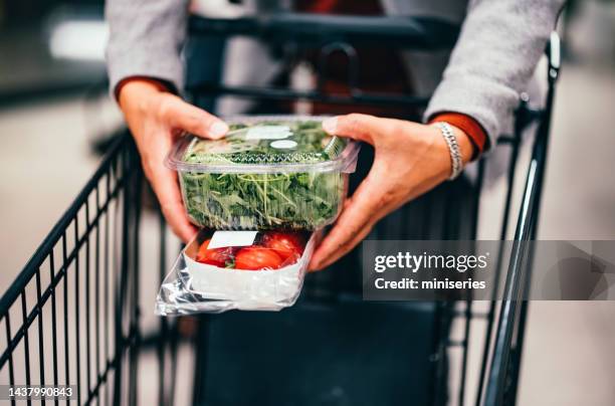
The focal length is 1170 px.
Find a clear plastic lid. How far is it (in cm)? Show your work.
Pixel: (267, 148)
Edges: (169, 154), (358, 144)
Size in the image = sqrt((358 - 169)^2 + (154 - 144)^2) = 189 px
Physical size ≈ 18.8 cm
Depth = focal length * physical size / size in the image = 1170 * 18.8 / 189 = 116.4 cm
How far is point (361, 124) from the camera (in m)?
1.173
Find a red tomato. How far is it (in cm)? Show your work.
Pixel: (257, 258)
Edges: (235, 258), (281, 259)
Size in the image = sqrt((281 - 235)^2 + (259 - 258)^2) = 46 px
Physical size ≈ 4.5 cm
Depth = focal length * physical size / size in the image = 1170 * 4.5 / 46 = 114.5 cm
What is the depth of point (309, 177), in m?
1.123
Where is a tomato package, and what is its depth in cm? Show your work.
Pixel: (236, 271)
Edges: (160, 289), (311, 253)
Size in the image = sqrt((311 - 160)^2 + (289 - 253)^2) = 155 px
Physical size ≈ 15.0 cm
Depth = focal length * physical size / size in the image = 1170 * 15.0 / 155 = 113.2 cm
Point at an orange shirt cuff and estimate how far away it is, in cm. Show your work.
Pixel: (466, 129)
Edges: (440, 113), (487, 145)
Size in the image = sqrt((487 - 440)^2 + (145 - 113)^2) = 57 px
Physical size ≈ 6.0 cm
Depth = focal length * physical size / size in the image = 1170 * 6.0 / 57 = 123.2 cm
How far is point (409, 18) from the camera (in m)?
1.429
